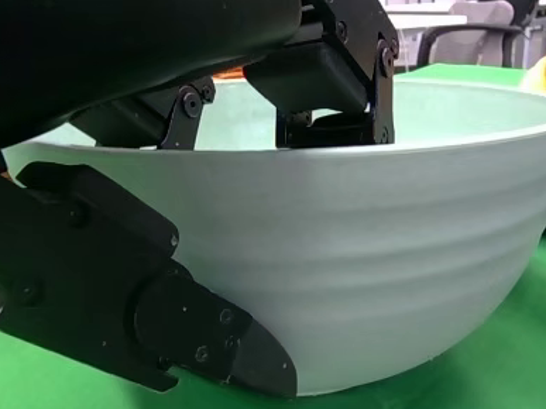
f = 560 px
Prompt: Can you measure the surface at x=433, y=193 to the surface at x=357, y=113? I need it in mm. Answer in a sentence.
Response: Taking depth into account, the surface at x=433, y=193 and the surface at x=357, y=113 are 34 mm apart.

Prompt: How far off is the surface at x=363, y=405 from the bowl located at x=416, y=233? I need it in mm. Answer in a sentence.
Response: A string stretched from the bowl located at x=416, y=233 to the surface at x=363, y=405 would measure 82 mm.

